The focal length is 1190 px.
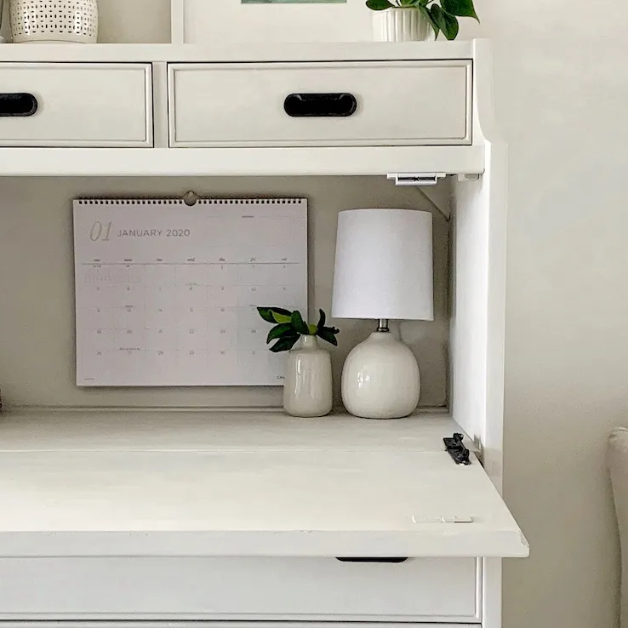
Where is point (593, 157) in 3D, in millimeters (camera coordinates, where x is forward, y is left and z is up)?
(2139, -490, 272)

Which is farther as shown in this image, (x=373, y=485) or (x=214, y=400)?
(x=214, y=400)

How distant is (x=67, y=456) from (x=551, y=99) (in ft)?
3.43

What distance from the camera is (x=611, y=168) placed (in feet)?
7.02

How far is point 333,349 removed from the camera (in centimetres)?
220

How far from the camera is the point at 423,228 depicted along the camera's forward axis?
2.03m

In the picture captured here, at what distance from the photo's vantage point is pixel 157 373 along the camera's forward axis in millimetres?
2162

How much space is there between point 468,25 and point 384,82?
37cm

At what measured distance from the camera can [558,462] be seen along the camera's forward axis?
2156 mm

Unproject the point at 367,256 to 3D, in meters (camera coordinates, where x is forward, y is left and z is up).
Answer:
(2.00, -0.09, 0.09)

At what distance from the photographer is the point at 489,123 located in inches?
69.9

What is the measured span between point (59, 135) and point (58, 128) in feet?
0.04

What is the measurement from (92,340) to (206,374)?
216 mm

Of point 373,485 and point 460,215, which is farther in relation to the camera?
point 460,215

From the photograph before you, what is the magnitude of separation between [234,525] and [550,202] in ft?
3.31

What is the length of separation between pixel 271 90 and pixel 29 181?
0.59 m

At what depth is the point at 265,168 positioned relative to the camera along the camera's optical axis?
1794mm

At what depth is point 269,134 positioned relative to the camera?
1.81 metres

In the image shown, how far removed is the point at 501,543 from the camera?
4.57 feet

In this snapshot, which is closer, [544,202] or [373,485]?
[373,485]

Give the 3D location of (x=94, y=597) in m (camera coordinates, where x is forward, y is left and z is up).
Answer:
(1.55, 0.29, -0.37)
